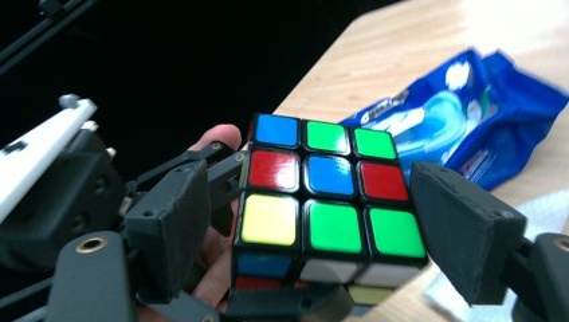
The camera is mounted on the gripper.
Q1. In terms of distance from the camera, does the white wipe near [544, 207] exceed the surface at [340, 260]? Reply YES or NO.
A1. YES

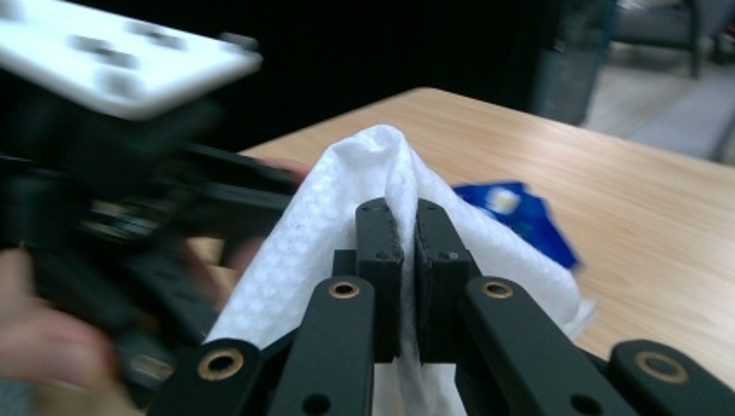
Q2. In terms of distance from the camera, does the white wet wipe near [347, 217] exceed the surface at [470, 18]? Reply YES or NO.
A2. NO

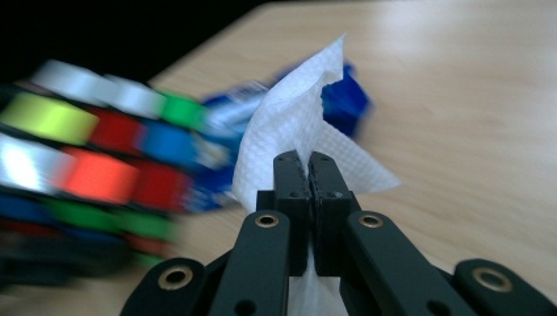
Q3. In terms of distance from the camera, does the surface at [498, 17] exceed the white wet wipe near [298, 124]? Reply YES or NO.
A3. YES

